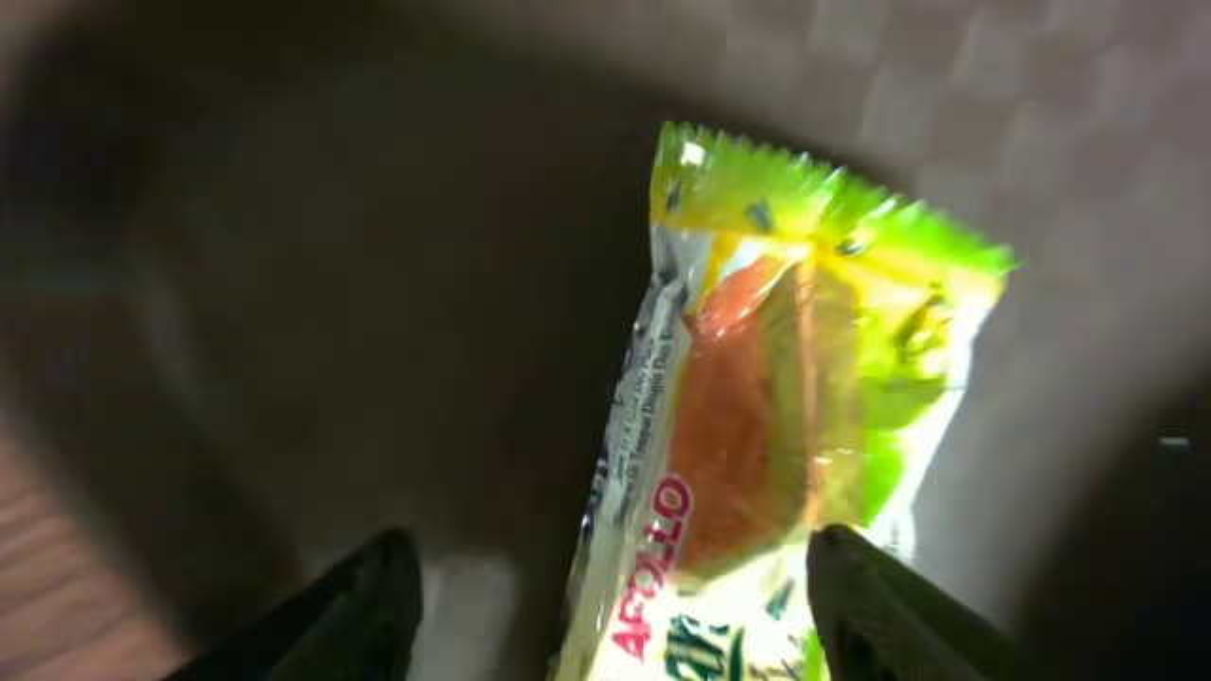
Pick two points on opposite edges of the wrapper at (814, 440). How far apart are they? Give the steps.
Real size ≈ 4.7 cm
Edge pixels: (614, 400), (926, 463)
Size in pixels = sqrt((926 - 614)^2 + (463 - 400)^2) = 318 px
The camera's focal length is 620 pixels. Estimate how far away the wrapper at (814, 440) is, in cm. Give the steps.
Depth = focal length * real size / size in pixels = 620 * 4.7 / 318 = 9.2 cm
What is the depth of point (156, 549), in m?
0.10
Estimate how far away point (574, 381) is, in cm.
10.5
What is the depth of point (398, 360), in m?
0.10
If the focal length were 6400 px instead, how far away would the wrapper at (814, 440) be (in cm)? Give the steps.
Depth = focal length * real size / size in pixels = 6400 * 4.7 / 318 = 94.6 cm
